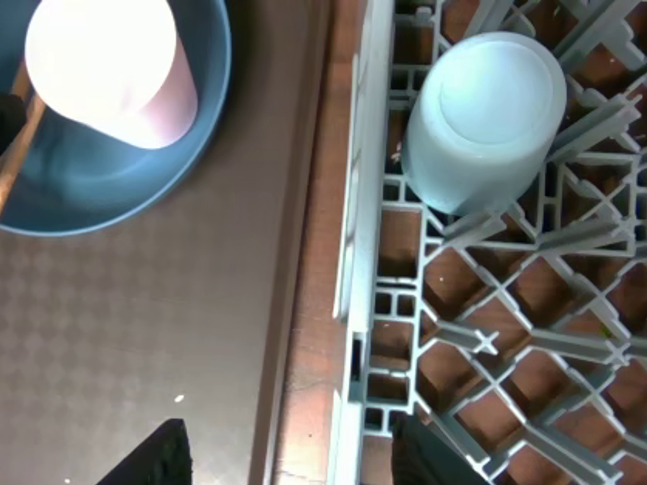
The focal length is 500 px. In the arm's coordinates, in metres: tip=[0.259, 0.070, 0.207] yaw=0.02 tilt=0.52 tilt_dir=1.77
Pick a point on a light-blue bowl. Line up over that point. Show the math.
Light-blue bowl: pixel (93, 178)
Where the gripper would land: (316, 361)
Offset right in the picture ≈ -0.145 m
Offset up in the picture ≈ 0.117 m
Picture right, in the arm's axes = (cos(yaw), sin(yaw)) = (cos(0.02), sin(0.02)) = (1.000, 0.020)
Picture up, in the arm's axes = (-sin(yaw), cos(yaw)) = (-0.020, 1.000)
Move = offset right × picture right + offset up × picture up = -0.145 × (1.000, 0.020) + 0.117 × (-0.020, 1.000) = (-0.147, 0.114) m
New position = tip + move = (0.259, 0.070) + (-0.147, 0.114) = (0.112, 0.184) m
Length of the move = √((-0.147)² + 0.114²) = 0.186 m
Lined up before the move (within 0.02 m)? 0.186 ≥ 0.02, so no
